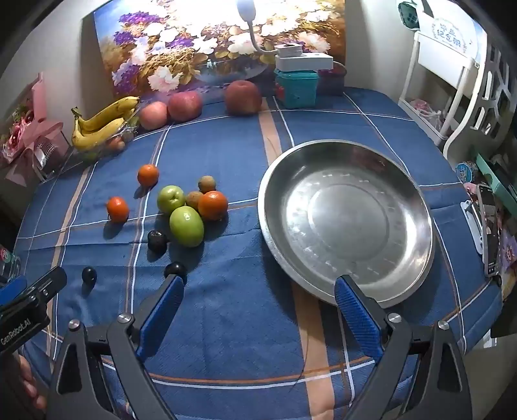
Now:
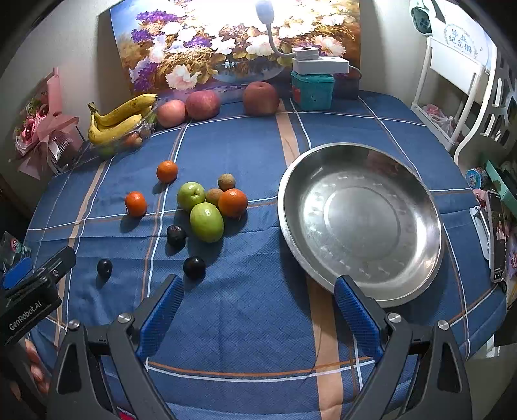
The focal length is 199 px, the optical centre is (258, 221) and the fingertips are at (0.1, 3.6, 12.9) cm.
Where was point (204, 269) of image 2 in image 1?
[185, 275]
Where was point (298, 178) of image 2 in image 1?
[280, 178]
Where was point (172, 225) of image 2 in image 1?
[152, 230]
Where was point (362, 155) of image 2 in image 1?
[347, 152]
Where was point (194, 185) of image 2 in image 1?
[173, 189]
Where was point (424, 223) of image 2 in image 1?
[414, 220]
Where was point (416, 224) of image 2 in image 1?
[406, 220]
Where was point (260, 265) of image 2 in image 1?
[242, 269]
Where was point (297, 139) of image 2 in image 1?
[280, 137]
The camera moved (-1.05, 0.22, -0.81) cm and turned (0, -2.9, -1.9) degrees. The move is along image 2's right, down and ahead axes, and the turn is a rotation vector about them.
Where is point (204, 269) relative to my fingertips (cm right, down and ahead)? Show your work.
Same point in image 1: (185, 275)
Lens distortion: small
With the camera's turn undone = (185, 275) rotated by (0, 2.9, 1.9) degrees = (195, 272)
Disparity in x = 195 - 204 = -9 px, too small to triangulate
Estimated depth ≈ 21.6 cm
Right of the camera ≈ -6.1 cm
Down from the camera ≈ 5.5 cm
Offset = (right, down, depth) - fingertips = (-6.1, 5.5, 21.6) - (0.1, 3.6, 12.9) = (-6.2, 1.9, 8.7) cm
Between the fingers? no
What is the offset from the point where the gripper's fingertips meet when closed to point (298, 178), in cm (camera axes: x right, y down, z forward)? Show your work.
Same point in image 1: (280, 178)
Lens distortion: small
With the camera's turn undone = (280, 178) rotated by (0, 2.9, 1.9) degrees = (292, 179)
Disparity in x = 292 - 298 = -6 px, too small to triangulate
Estimated depth ≈ 25.6 cm
Right of the camera ≈ 5.4 cm
Down from the camera ≈ -5.7 cm
Offset = (right, down, depth) - fingertips = (5.4, -5.7, 25.6) - (0.1, 3.6, 12.9) = (5.3, -9.3, 12.7) cm
Between the fingers? no
